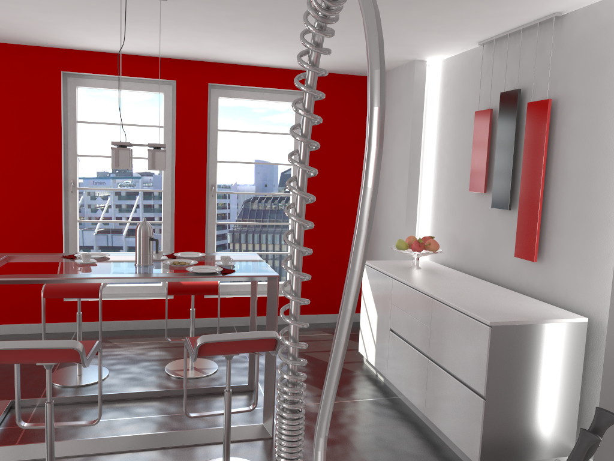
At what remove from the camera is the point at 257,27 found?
3.76m

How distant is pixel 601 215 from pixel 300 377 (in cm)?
281

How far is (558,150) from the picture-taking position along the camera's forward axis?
3.21m

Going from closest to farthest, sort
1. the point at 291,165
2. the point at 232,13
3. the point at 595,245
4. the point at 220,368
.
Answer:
the point at 595,245 → the point at 232,13 → the point at 220,368 → the point at 291,165

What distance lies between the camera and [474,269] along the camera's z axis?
4.07 metres

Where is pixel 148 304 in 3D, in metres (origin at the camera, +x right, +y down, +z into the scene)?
(-1.55, 0.72, 5.20)

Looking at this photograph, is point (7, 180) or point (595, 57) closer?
point (595, 57)

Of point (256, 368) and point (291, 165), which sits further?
point (291, 165)

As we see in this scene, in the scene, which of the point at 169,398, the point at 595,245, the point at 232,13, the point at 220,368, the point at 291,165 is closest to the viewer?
the point at 595,245

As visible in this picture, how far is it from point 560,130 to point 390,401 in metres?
2.13

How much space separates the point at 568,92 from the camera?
10.3ft

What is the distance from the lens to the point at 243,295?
18.0ft

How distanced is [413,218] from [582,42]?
6.83 ft

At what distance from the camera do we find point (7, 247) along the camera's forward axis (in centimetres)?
482

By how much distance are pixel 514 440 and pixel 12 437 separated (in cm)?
284

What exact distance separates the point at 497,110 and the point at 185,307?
339 cm

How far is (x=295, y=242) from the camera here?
0.59 m

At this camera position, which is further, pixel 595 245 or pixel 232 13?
pixel 232 13

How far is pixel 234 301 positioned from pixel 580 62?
12.2ft

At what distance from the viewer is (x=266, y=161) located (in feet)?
17.9

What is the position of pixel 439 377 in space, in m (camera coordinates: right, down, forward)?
(0.80, 0.89, 3.22)

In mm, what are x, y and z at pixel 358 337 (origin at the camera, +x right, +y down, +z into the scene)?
(506, 1050, 5247)

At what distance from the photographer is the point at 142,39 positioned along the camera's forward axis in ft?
14.1
